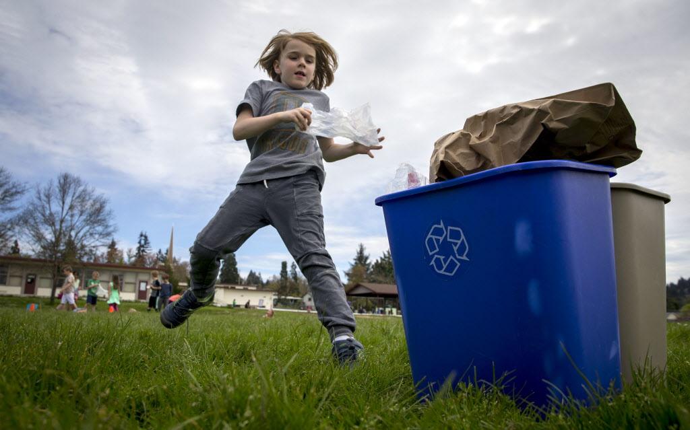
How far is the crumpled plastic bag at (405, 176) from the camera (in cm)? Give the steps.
Edge pixels: (388, 189), (427, 180)
Real size ≈ 18.4 cm
Size in the image = √((427 − 388)² + (189 − 180)²) = 40 px
Focal length ≈ 480 px
Distance from the camera = focal length × real size ÷ size in the image = 480 × 18.4 ÷ 40 = 220.8 cm
